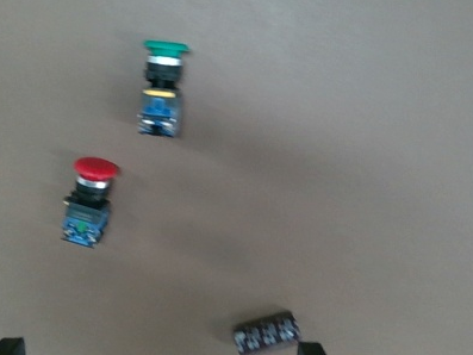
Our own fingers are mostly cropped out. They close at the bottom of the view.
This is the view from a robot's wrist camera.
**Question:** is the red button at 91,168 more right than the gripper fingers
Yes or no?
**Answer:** no

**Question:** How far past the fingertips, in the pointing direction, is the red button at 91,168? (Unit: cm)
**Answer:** 25.5

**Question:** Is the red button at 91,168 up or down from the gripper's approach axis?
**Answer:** up

